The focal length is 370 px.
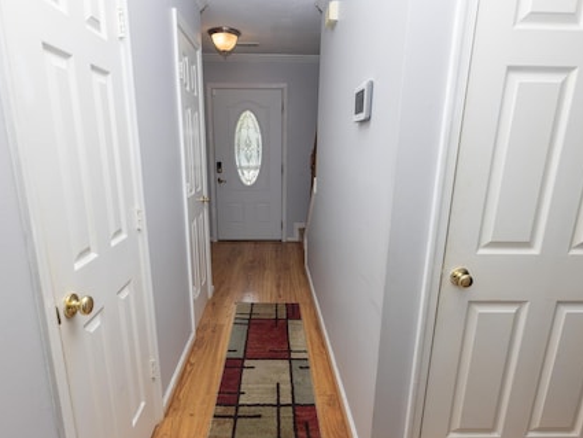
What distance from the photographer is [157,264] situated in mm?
1801

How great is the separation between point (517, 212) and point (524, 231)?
0.08m

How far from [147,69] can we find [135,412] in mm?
1527

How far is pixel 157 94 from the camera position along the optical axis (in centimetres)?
186

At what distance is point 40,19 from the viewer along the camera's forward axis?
3.00 ft

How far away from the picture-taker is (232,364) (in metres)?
2.31

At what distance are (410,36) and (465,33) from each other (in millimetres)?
165

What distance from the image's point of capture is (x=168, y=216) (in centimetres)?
201

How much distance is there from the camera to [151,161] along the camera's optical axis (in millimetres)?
1748

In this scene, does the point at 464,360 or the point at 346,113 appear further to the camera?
the point at 346,113

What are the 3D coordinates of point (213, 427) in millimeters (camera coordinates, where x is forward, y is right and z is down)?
(1763, -392, 1044)

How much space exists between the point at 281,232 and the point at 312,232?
5.20 ft

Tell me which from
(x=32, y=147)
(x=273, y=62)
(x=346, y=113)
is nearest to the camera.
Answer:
(x=32, y=147)

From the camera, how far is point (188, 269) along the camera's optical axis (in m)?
2.42

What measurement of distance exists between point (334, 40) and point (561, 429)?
7.74ft

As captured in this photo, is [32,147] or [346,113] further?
[346,113]

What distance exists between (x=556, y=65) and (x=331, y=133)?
57.4 inches

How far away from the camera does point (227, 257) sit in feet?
14.7

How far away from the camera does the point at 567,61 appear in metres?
1.19

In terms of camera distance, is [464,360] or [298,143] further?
[298,143]

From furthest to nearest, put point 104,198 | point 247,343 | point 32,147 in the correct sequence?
point 247,343, point 104,198, point 32,147

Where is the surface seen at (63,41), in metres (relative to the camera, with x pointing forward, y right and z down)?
(1.02, -0.63, -0.48)

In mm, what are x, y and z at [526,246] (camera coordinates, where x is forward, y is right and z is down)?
(1317, 826, 101)
